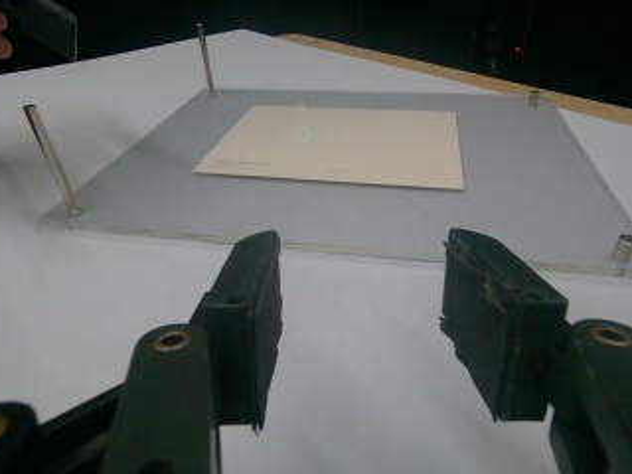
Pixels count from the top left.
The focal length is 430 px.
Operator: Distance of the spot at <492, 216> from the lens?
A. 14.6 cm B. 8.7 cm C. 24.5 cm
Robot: C.
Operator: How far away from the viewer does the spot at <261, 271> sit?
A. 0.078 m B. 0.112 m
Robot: A.
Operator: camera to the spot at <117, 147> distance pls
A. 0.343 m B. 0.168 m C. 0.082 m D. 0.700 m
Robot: A.
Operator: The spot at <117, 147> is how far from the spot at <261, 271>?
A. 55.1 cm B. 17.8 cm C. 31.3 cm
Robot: C.
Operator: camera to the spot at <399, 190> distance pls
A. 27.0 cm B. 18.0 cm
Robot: A.
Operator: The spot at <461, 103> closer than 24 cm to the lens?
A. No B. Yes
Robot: A.
